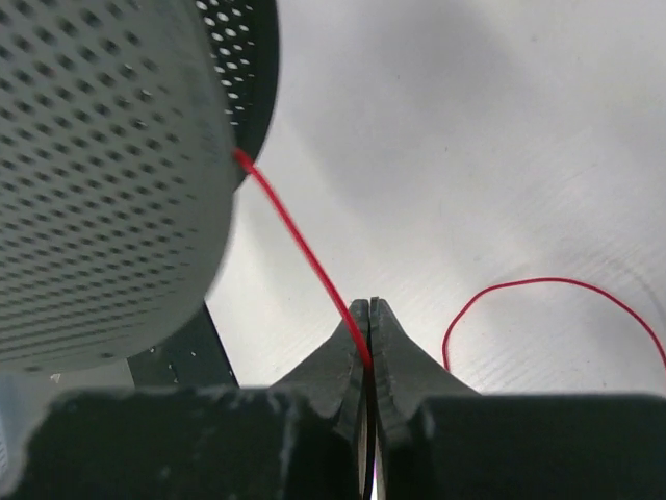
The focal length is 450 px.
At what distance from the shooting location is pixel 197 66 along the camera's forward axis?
0.085 m

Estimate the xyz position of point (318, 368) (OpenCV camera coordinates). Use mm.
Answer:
(-3, 23, 88)

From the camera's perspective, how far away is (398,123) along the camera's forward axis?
279 millimetres

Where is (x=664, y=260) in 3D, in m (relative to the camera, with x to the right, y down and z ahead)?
(0.147, 0.005, 0.185)

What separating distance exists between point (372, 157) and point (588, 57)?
0.133 metres

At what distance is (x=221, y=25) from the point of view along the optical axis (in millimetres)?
140

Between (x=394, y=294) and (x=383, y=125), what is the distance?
0.107 meters

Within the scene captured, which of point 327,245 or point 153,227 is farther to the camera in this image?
point 327,245

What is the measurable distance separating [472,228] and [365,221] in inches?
2.88

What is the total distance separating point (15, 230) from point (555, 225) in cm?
21.2

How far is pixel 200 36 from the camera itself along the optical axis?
83 mm

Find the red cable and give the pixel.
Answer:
[300, 238]

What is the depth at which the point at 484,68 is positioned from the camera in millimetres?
245

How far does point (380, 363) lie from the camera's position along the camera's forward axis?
0.089 meters

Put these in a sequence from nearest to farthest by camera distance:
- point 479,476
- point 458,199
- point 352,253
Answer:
point 479,476 < point 458,199 < point 352,253

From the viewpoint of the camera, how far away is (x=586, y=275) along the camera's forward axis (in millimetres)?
205

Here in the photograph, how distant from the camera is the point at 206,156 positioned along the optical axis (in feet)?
0.320
